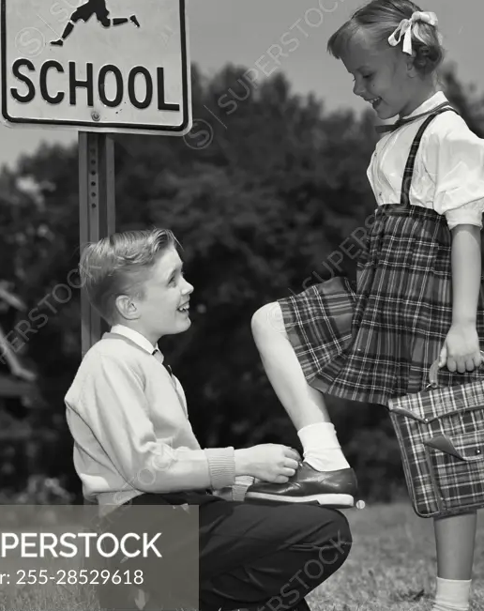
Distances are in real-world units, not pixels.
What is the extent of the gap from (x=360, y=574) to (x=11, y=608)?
2421mm

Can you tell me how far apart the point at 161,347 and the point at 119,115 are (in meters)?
24.5

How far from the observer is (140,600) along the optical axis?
3.82 meters

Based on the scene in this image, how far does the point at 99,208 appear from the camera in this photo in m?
4.40

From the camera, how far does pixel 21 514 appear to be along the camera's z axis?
4656mm

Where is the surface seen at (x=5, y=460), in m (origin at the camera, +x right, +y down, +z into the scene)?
(-7.15, 4.67, 38.31)

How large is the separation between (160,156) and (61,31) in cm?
2623

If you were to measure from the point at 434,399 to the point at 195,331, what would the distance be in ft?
79.4

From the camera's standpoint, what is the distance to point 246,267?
2821cm

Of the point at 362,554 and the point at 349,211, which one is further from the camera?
the point at 349,211

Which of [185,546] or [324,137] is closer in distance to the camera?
[185,546]

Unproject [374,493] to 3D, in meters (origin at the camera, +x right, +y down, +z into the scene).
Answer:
(2.71, 3.83, 25.88)

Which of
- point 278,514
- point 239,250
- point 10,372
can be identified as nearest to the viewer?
point 278,514

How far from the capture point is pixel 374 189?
4.17 meters

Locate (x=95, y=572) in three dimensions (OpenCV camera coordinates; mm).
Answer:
(-446, 809, 3873)

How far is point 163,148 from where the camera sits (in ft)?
99.3

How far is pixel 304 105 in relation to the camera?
1242 inches

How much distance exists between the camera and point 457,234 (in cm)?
377

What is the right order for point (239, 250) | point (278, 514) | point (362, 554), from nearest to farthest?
1. point (278, 514)
2. point (362, 554)
3. point (239, 250)

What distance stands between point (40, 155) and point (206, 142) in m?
5.43

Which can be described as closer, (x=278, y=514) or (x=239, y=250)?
(x=278, y=514)

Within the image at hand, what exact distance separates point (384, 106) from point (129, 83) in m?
0.87

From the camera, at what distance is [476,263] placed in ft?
12.3
